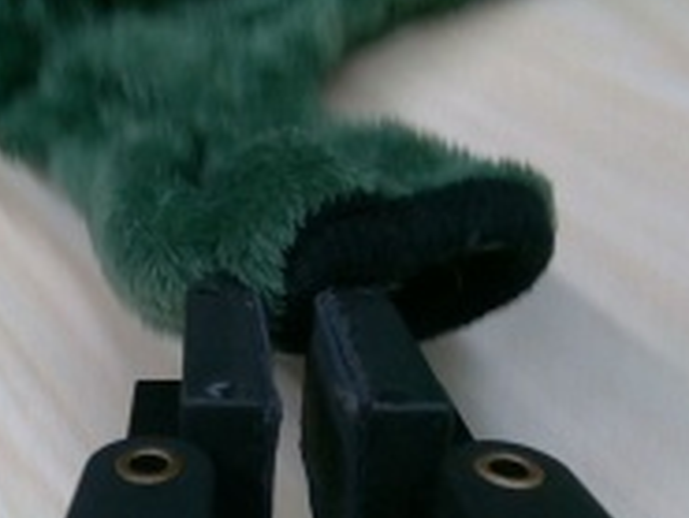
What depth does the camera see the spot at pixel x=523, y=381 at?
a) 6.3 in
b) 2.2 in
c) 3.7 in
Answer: a
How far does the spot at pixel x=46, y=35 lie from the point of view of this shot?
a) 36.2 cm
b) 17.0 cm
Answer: b
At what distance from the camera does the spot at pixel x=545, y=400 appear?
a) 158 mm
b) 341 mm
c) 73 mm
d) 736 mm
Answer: a
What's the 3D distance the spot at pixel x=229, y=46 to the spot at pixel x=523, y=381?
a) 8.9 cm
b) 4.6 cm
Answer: a
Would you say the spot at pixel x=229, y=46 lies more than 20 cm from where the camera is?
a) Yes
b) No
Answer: b
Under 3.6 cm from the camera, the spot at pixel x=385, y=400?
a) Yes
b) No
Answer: b
